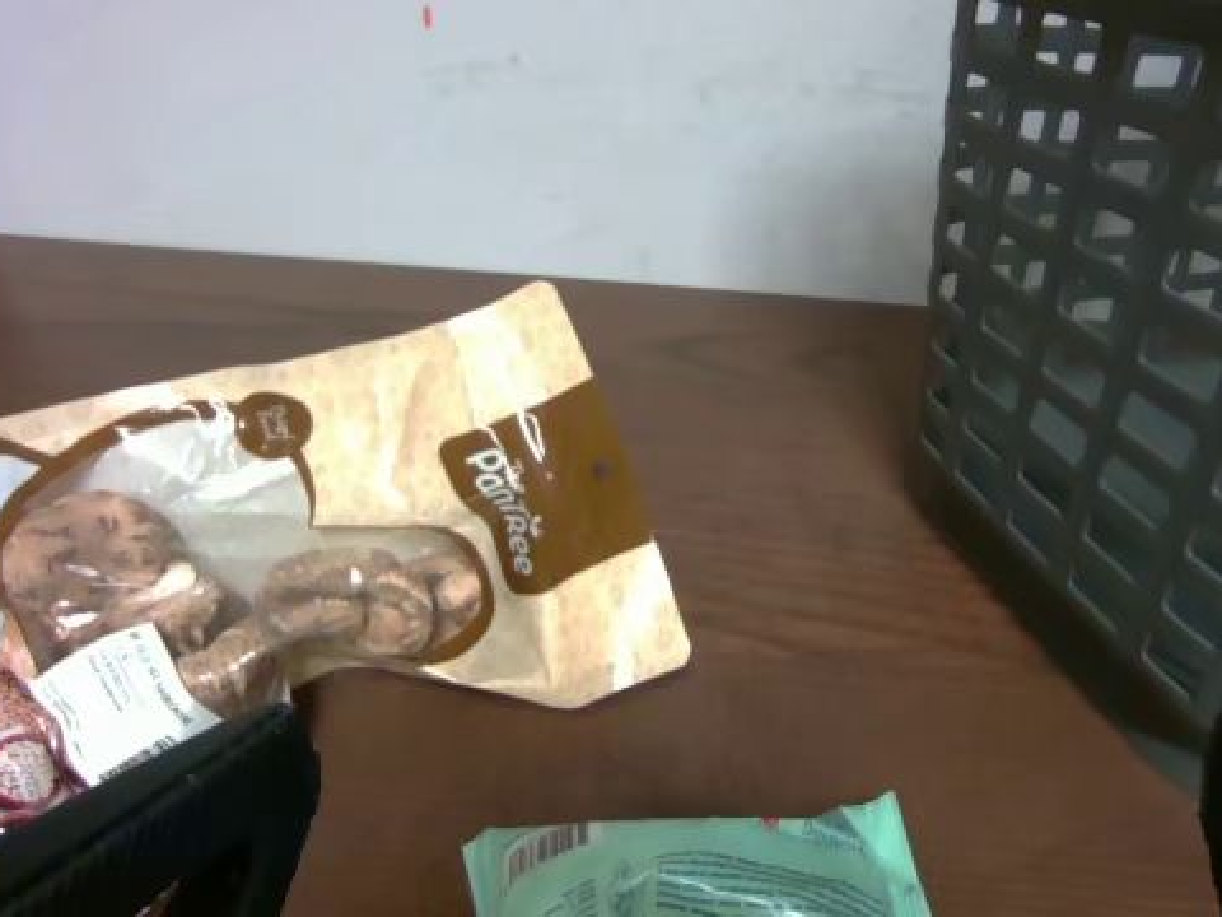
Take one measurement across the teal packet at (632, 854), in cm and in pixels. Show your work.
Real size ~ 12.4 cm
Edge pixels: (464, 854), (910, 854)
Apparent size = 910 - 464 = 446 px
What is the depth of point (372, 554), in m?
0.27
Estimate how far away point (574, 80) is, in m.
0.53
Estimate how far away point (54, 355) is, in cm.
46.4
